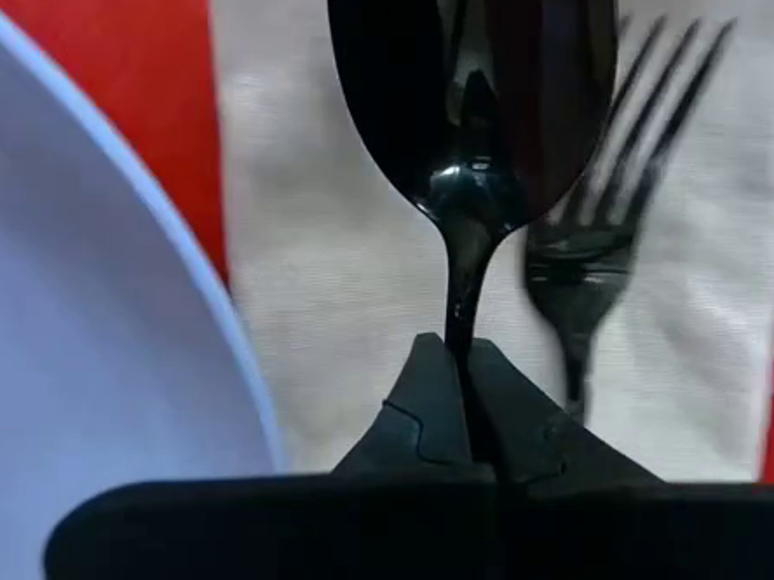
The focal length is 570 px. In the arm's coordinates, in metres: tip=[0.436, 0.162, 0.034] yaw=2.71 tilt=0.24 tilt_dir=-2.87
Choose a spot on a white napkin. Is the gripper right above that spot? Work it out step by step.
White napkin: pixel (337, 255)
Where the gripper would land: (451, 340)
Offset right in the image ≈ -0.024 m
Offset up in the image ≈ 0.021 m
Image right, in the arm's axes = (cos(yaw), sin(yaw)) = (cos(2.71), sin(2.71)) = (-0.908, 0.418)
Image up, in the arm's axes = (-sin(yaw), cos(yaw)) = (-0.418, -0.908)
Move = offset right × image right + offset up × image up = -0.024 × (-0.908, 0.418) + 0.021 × (-0.418, -0.908) = (0.013, -0.029) m
Goal = tip + move = (0.436, 0.162) + (0.013, -0.029) = (0.449, 0.133) m
Length of the move = √(0.013² + (-0.029)²) = 0.032 m
Lined up (within 0.02 m)? 0.032 ≥ 0.02, so no
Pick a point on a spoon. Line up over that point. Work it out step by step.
Spoon: pixel (476, 42)
Where the gripper would land: (451, 340)
Offset right in the image ≈ 0.000 m
Offset up in the image ≈ 0.060 m
Image right, in the arm's axes = (cos(yaw), sin(yaw)) = (cos(2.71), sin(2.71)) = (-0.908, 0.418)
Image up, in the arm's axes = (-sin(yaw), cos(yaw)) = (-0.418, -0.908)
Move = offset right × image right + offset up × image up = 0.000 × (-0.908, 0.418) + 0.060 × (-0.418, -0.908) = (-0.025, -0.054) m
Goal = tip + move = (0.436, 0.162) + (-0.025, -0.054) = (0.411, 0.108) m
Length of the move = √((-0.025)² + (-0.054)²) = 0.060 m
Lined up to begin with (within 0.02 m)? 0.060 ≥ 0.02, so no
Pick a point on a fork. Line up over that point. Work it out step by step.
Fork: pixel (581, 241)
Where the gripper would land: (451, 340)
Offset right in the image ≈ 0.031 m
Offset up in the image ≈ 0.022 m
Image right, in the arm's axes = (cos(yaw), sin(yaw)) = (cos(2.71), sin(2.71)) = (-0.908, 0.418)
Image up, in the arm's axes = (-sin(yaw), cos(yaw)) = (-0.418, -0.908)
Move = offset right × image right + offset up × image up = 0.031 × (-0.908, 0.418) + 0.022 × (-0.418, -0.908) = (-0.037, -0.007) m
Goal = tip + move = (0.436, 0.162) + (-0.037, -0.007) = (0.399, 0.155) m
Length of the move = √((-0.037)² + (-0.007)²) = 0.038 m
Lined up to begin with (within 0.02 m)? 0.038 ≥ 0.02, so no
